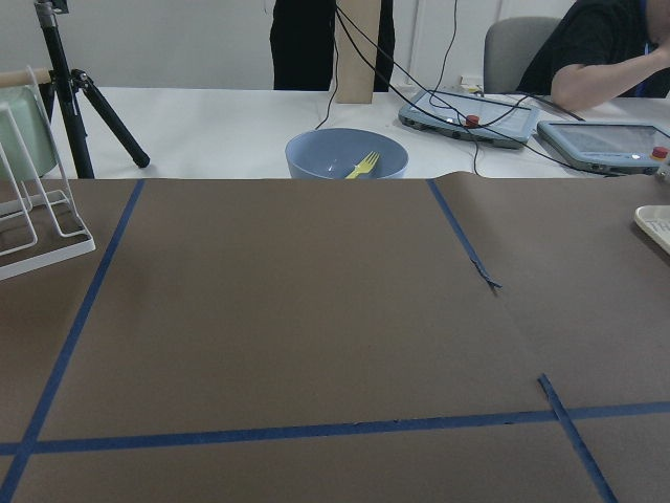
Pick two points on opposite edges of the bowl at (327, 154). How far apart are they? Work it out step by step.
True span: about 19.4 cm
Edge pixels: (286, 153), (406, 153)
Apparent span = 406 - 286 = 120 px
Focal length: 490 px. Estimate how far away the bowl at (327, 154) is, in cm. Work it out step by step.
Distance from the camera = focal length * true span / apparent span = 490 * 19.4 / 120 = 79.2 cm
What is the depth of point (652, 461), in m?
0.358
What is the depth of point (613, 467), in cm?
35.2
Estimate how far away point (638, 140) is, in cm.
105.0
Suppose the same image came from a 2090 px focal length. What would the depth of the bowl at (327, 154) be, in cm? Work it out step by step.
Distance from the camera = focal length * true span / apparent span = 2090 * 19.4 / 120 = 337.9 cm
